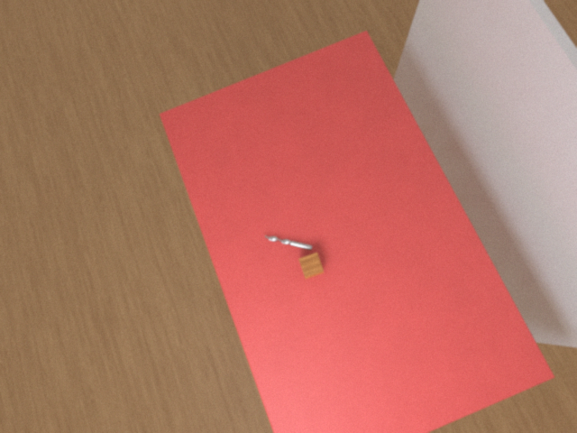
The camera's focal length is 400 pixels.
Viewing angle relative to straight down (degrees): 14
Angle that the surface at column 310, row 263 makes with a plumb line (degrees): 90
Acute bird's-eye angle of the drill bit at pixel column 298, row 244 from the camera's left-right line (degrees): 14
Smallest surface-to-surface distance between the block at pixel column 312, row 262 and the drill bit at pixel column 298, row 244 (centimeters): 1.3
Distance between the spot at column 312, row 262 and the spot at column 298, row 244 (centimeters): 5.8
